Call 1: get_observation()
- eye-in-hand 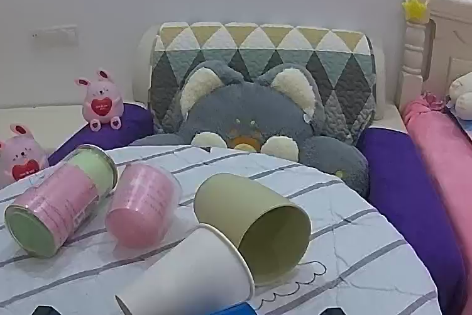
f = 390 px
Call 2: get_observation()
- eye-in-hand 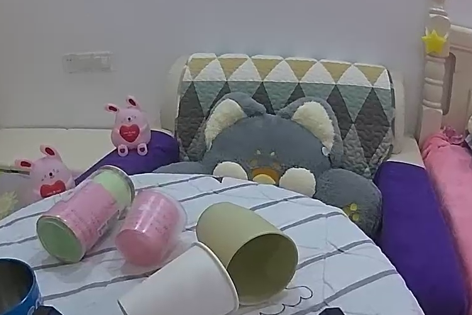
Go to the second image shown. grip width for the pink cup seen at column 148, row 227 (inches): 2.4
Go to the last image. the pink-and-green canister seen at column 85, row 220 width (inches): 2.5
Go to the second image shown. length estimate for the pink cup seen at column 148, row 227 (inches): 3.4
